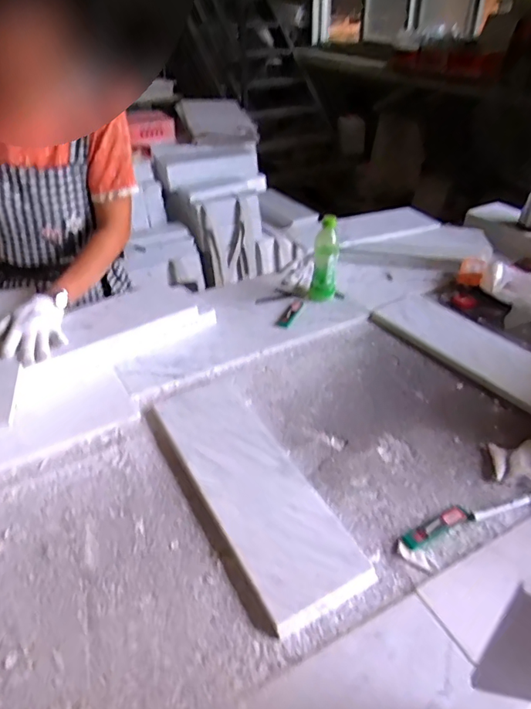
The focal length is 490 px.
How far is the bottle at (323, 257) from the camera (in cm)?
119.3
